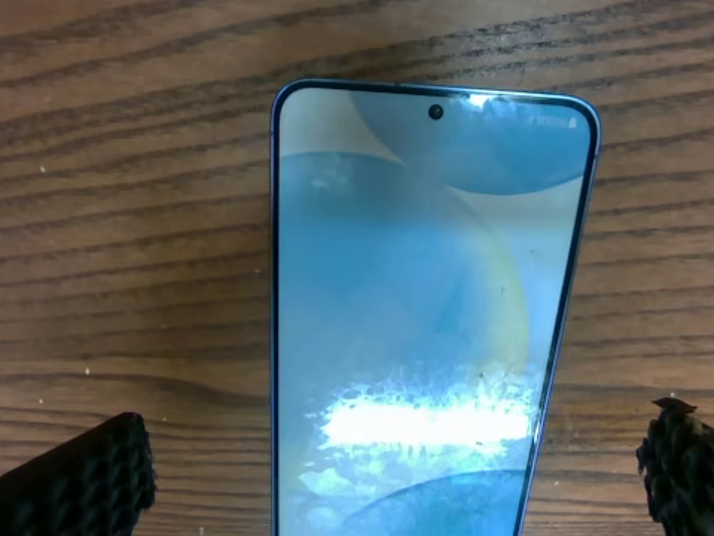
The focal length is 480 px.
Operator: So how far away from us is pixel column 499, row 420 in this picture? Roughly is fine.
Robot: 13 centimeters.
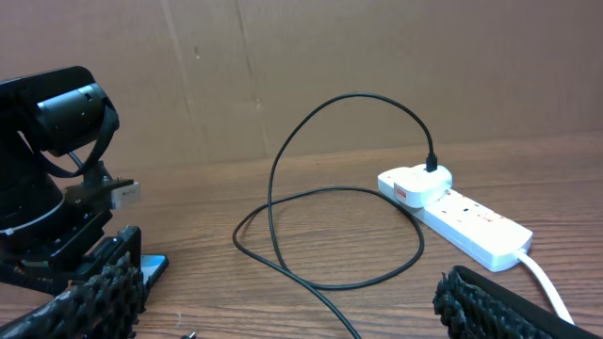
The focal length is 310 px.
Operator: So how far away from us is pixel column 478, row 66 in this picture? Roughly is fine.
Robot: 53 centimeters.
